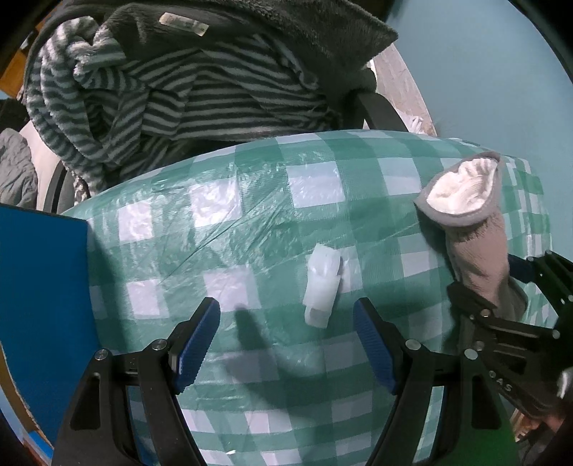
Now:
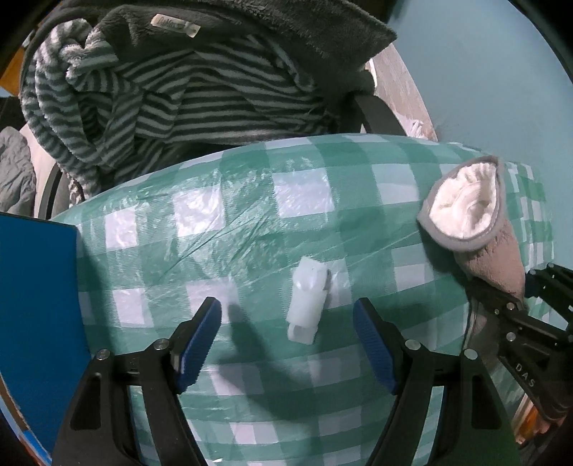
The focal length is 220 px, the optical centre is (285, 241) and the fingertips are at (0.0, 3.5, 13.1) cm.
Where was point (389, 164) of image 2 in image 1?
[393, 158]
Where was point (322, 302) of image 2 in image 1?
[336, 286]
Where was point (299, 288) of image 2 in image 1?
[314, 273]
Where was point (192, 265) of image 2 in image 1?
[210, 254]
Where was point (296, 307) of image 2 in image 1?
[312, 291]
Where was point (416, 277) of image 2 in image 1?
[420, 264]
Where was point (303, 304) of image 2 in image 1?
[318, 288]
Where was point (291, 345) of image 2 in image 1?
[306, 329]
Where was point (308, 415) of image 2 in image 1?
[321, 401]
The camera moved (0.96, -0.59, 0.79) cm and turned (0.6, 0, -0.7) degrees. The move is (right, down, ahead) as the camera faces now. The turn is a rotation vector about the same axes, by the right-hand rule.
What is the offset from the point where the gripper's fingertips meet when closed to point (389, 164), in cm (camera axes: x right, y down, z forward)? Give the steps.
Same point in image 1: (393, 158)
Lens distortion: too large to triangulate
Depth ~ 14.2 cm
Right of the camera ~ 7.6 cm
Down from the camera ~ -5.7 cm
From the fingertips = (right, down, depth) - fingertips = (7.6, -5.7, 14.2) - (0.0, 3.5, 13.1) = (7.6, -9.2, 1.1) cm
If I closed now, would that point be between the fingertips? no
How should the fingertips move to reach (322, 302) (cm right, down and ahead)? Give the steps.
Same point in image 1: (336, 286)
Lens distortion: small
With the camera's turn undone = (336, 286) rotated by (-0.6, 0, 0.7) degrees = (336, 289)
Shift in x = 336 - 322 = 14 px
Pixels from centre = 336 - 285 = 51 px
Depth = (focal length * move right - pixels from centre * move ahead) / shift = (220 * 0.96 - 51 * 0.79) / 14 = (211.2 - 40.29) / 14 = 170.91 / 14 = 12.2 cm
Right of the camera = (x - centre x) * depth / focal length = (322 - 285) * 12.2 / 220 = 2.1 cm
Down from the camera = (y - centre y) * depth / focal length = (302 - 241) * 12.2 / 220 = 3.4 cm
From the fingertips = (right, down, depth) - fingertips = (2.1, 3.4, 12.2) - (0.0, 3.5, 13.1) = (2.1, -0.1, -0.9) cm
If I closed now, would that point be between the fingertips? maybe
